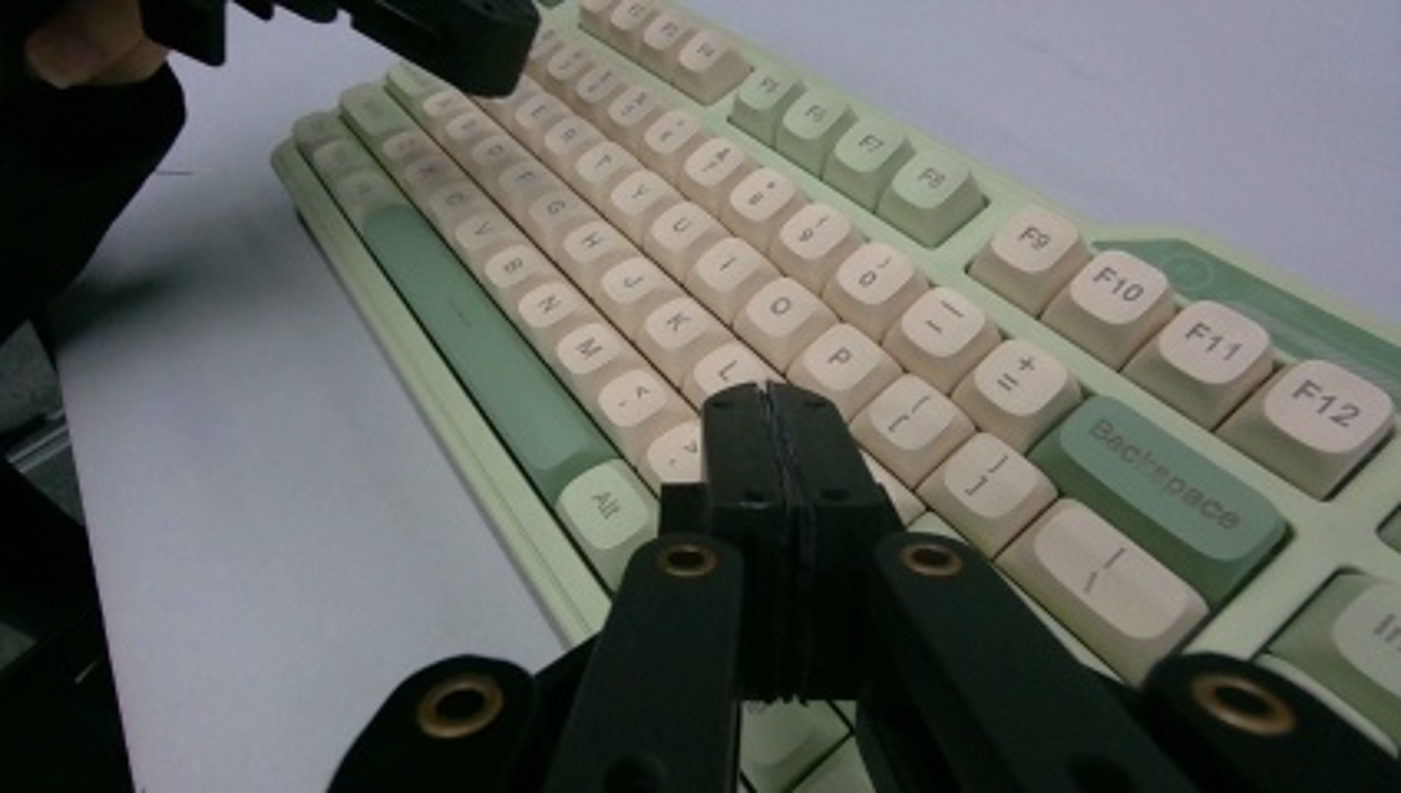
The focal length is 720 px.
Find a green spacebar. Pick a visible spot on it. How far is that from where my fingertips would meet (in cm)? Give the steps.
Where the fingertips would meet: pixel (756, 438), depth ≈ 11.2 cm
Green spacebar: pixel (546, 431), depth ≈ 15.6 cm
Ahead = object depth − fingertip depth = 15.6 − 11.2 = 4.4 cm
Right of the fingertips ≈ -4.2 cm
Down from the fingertips ≈ 0.1 cm
Distance = √(ahead² + right² + down²) = √(4.4² + (-4.2)² + 0.1²) = 6.1 cm
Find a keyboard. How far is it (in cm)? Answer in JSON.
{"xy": [619, 239], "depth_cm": 18.4}
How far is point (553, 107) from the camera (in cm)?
22.0
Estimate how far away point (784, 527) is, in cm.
7.3
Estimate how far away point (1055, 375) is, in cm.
13.3
